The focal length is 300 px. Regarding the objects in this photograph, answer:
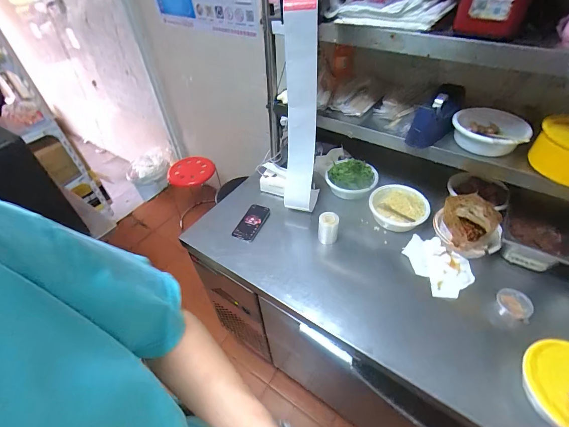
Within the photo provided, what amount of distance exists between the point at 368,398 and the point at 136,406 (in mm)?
1123

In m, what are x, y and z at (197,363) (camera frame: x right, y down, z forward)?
(-0.101, 0.175, 0.350)

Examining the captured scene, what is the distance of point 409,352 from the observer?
2.395 ft

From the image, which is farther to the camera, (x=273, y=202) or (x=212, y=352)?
(x=273, y=202)

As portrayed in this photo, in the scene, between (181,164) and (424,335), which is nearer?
(424,335)

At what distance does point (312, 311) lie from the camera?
744mm

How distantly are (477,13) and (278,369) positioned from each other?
1.31 metres

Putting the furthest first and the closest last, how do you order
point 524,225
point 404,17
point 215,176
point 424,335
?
point 215,176
point 524,225
point 424,335
point 404,17

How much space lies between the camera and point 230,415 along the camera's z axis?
1.091 ft

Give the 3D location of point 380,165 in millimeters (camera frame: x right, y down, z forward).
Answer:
(329, -163, 1023)

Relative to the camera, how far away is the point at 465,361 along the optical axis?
2.214ft

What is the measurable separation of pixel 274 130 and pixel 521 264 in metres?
0.95

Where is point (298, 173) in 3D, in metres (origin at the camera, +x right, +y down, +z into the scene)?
(0.044, -0.128, 0.970)

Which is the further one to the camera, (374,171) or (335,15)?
(374,171)

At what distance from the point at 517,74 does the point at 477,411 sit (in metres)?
0.78

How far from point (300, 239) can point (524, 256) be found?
0.60 metres

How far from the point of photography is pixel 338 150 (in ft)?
3.47

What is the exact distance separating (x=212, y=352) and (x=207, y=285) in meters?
0.75

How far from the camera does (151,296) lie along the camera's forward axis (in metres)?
0.34

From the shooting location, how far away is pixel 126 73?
2.20 m

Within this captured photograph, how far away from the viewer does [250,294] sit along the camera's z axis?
87.2 cm

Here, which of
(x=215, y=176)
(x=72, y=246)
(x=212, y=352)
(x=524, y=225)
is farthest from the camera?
(x=215, y=176)

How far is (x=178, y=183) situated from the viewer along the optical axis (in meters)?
1.79
